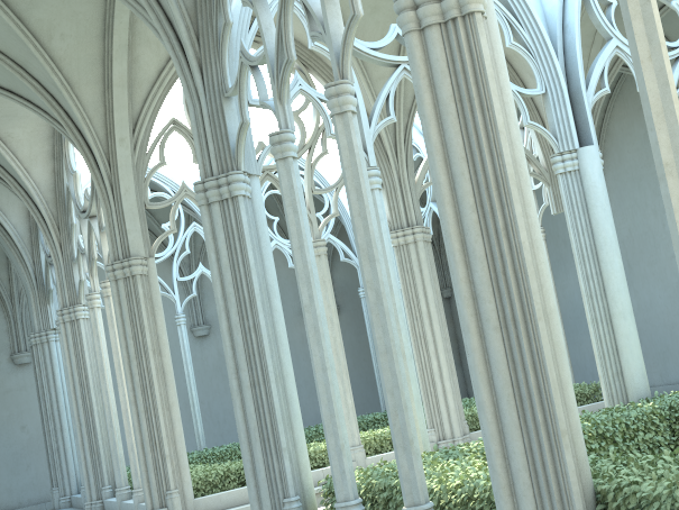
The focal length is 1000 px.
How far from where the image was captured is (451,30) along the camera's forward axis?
19.7 ft

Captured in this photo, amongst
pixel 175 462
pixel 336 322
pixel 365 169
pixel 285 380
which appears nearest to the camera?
pixel 365 169

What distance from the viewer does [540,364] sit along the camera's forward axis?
18.7 feet

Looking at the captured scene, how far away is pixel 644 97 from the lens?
4616 mm

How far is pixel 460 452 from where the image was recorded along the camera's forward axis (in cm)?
973

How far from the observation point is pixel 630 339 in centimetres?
1175

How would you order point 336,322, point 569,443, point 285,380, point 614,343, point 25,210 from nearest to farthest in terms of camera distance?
point 569,443 < point 285,380 < point 614,343 < point 336,322 < point 25,210

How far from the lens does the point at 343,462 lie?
8491 millimetres

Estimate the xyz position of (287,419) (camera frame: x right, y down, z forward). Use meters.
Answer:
(-0.51, 1.64, 9.99)

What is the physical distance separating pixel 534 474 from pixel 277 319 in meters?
4.89

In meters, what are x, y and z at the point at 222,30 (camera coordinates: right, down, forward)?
(-1.15, -2.23, 10.08)

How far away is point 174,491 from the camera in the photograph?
45.4ft

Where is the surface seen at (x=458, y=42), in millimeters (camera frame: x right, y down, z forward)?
(723, -1292, 6011)

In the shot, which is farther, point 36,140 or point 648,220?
point 648,220

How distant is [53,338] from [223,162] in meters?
12.6

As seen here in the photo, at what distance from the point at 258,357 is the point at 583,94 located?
5.44 metres

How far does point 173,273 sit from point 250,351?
1387 centimetres

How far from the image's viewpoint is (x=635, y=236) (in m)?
23.0

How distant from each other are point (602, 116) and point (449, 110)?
1852cm

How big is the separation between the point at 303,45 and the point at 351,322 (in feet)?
47.7

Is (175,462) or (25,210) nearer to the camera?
(175,462)

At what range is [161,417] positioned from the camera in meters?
14.0

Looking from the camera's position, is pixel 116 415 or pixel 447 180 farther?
pixel 116 415
